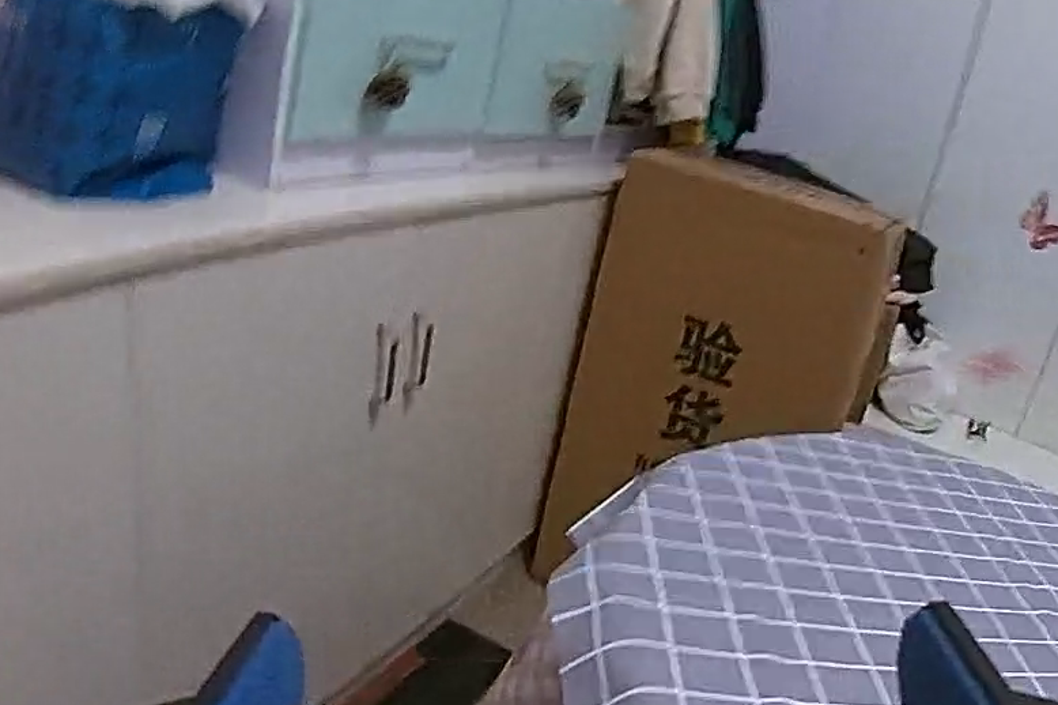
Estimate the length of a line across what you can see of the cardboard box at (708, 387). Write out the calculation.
Physical size ≈ 46.8 cm
Edge pixels: (579, 357), (849, 421)
Apparent size = √((849 − 579)² + (421 − 357)²) = 277 px
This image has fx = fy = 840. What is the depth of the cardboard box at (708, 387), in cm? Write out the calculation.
Depth = focal length × physical size ÷ apparent size = 840 × 46.8 ÷ 277 = 141.9 cm
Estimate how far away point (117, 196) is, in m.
0.710
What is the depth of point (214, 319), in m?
0.697
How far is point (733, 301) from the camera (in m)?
1.309
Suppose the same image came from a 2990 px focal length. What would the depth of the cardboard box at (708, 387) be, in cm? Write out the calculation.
Depth = focal length × physical size ÷ apparent size = 2990 × 46.8 ÷ 277 = 505.2 cm
